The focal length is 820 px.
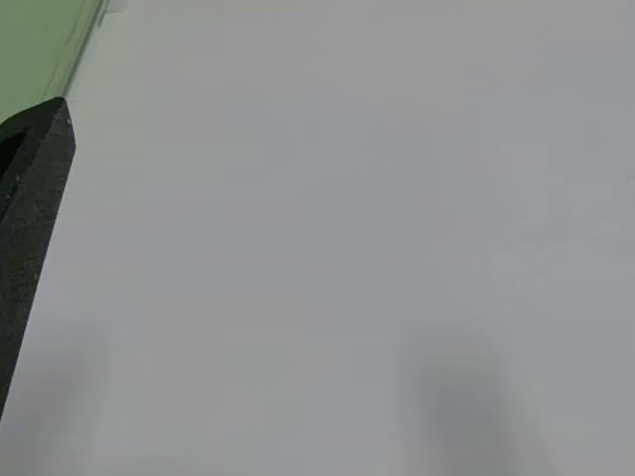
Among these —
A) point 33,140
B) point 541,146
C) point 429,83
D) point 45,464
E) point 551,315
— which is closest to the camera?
point 33,140

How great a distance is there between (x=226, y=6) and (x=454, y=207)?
0.141 meters

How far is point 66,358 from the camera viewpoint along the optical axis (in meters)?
0.222

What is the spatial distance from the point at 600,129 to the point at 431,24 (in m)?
0.083

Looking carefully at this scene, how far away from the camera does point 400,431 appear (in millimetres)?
208

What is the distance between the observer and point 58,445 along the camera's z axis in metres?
0.205

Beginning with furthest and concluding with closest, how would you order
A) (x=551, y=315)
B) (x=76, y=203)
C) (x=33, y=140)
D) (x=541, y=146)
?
1. (x=541, y=146)
2. (x=76, y=203)
3. (x=551, y=315)
4. (x=33, y=140)

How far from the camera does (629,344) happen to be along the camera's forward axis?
0.226 m

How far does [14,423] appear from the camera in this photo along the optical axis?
0.208 meters

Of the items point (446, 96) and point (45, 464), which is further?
point (446, 96)

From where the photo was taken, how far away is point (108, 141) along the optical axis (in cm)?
27.9

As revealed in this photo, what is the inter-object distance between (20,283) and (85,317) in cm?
13.6

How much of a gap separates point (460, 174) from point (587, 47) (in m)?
0.095

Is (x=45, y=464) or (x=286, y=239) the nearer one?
(x=45, y=464)

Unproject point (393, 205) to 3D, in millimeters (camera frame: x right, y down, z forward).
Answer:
(24, -11, 260)

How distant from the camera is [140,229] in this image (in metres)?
0.252

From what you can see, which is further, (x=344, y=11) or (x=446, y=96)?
(x=344, y=11)

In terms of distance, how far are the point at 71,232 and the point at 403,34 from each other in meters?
0.154

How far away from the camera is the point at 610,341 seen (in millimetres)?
227

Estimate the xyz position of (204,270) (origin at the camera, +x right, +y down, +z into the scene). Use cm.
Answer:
(-3.3, 0.9, 24.2)

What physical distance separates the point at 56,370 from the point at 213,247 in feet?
0.188

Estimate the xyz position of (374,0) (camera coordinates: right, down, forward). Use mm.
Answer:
(24, -101, 341)

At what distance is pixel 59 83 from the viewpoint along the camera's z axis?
0.293m
